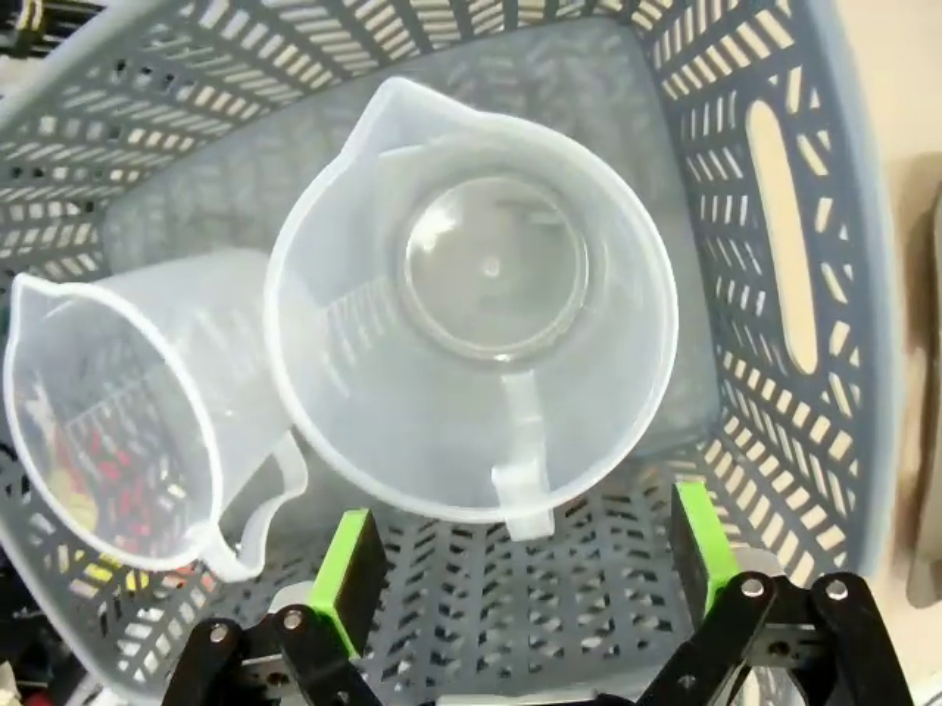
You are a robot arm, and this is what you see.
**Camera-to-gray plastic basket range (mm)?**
172

